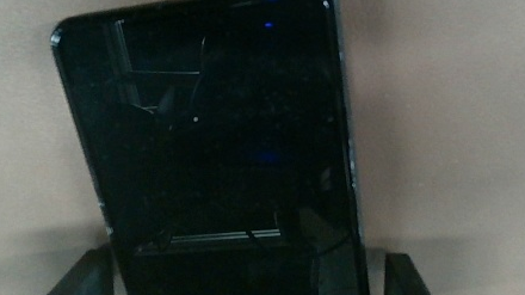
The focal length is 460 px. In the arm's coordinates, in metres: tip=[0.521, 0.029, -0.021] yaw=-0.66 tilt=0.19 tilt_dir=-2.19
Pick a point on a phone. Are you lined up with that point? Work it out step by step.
Phone: pixel (207, 102)
Going straight down, the gripper lands at: (253, 263)
Error right in the image ≈ -0.008 m
Error up in the image ≈ 0.070 m
Image right, in the arm's axes = (cos(yaw), sin(yaw)) = (cos(-0.66), sin(-0.66)) = (0.790, -0.613)
Image up, in the arm's axes = (-sin(yaw), cos(yaw)) = (0.613, 0.790)
Move = error right · image right + error up · image up = -0.008 · (0.790, -0.613) + 0.070 · (0.613, 0.790) = (0.037, 0.060) m
Goal = tip + move = (0.521, 0.029) + (0.037, 0.060) = (0.558, 0.089) m
Length of the move = √(0.037² + 0.060²) = 0.070 m
Lined up (within 0.02 m)? 0.070 ≥ 0.02, so no
